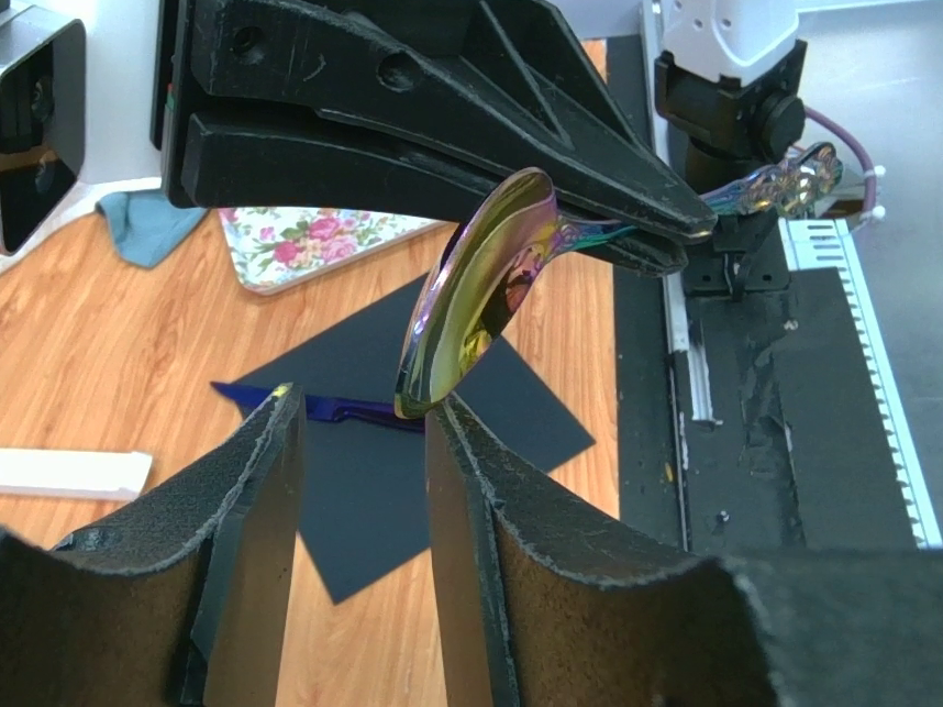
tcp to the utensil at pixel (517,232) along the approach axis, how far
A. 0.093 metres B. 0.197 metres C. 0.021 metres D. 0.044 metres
C.
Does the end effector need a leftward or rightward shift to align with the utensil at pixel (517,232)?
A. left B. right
B.
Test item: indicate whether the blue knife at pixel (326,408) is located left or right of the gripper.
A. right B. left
B.
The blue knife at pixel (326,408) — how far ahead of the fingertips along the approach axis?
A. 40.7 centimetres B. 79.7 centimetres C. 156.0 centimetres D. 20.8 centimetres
D.
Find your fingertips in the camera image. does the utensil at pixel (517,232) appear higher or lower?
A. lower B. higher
B.
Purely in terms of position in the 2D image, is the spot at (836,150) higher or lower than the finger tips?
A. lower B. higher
B.
